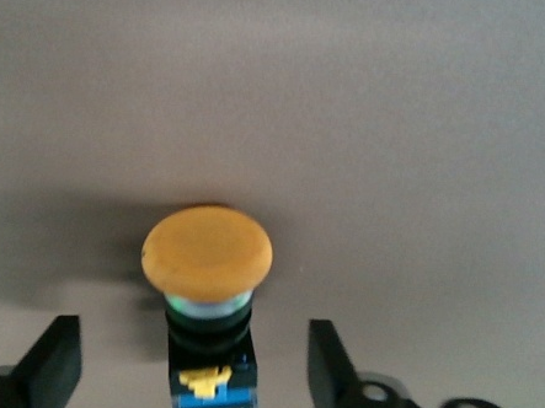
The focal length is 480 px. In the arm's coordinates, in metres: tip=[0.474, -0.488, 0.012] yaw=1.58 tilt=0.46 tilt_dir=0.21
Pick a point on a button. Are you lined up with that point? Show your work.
Button: at (207, 304)
Spot straight below the gripper: (194, 353)
Offset right in the image: about 0.004 m
Offset up in the image: about 0.033 m
Image right, in the arm's axes = (cos(yaw), sin(yaw)) = (cos(1.58), sin(1.58)) = (-0.009, 1.000)
Image up, in the arm's axes = (-sin(yaw), cos(yaw)) = (-1.000, -0.009)
Move = offset right * image right + offset up * image up = 0.004 * (-0.009, 1.000) + 0.033 * (-1.000, -0.009) = (-0.033, 0.004) m
Goal = tip + move = (0.474, -0.488) + (-0.033, 0.004) = (0.441, -0.484) m
Length of the move = sqrt((-0.033)^2 + 0.004^2) = 0.033 m
Lined up (within 0.02 m)? 0.033 >= 0.02, so no
